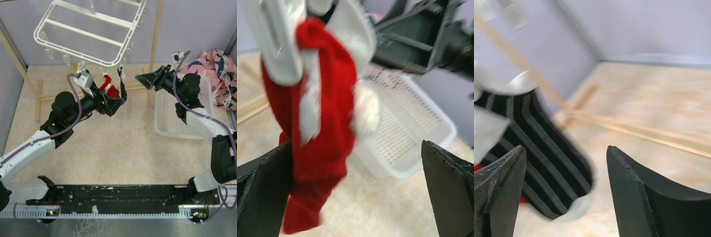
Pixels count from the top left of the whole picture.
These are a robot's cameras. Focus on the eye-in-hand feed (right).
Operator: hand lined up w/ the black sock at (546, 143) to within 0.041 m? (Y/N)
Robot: N
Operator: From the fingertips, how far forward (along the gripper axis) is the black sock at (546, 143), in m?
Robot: 0.047 m
